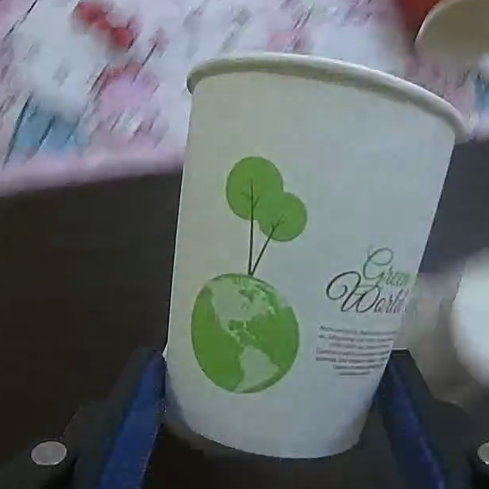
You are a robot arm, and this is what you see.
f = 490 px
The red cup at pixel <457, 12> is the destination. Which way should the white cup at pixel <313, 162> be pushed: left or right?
Right.
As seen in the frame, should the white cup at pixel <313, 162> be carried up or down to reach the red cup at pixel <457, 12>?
Up.
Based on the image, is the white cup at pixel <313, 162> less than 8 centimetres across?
Yes.
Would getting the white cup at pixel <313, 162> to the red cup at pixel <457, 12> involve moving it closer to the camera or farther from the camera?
Farther.
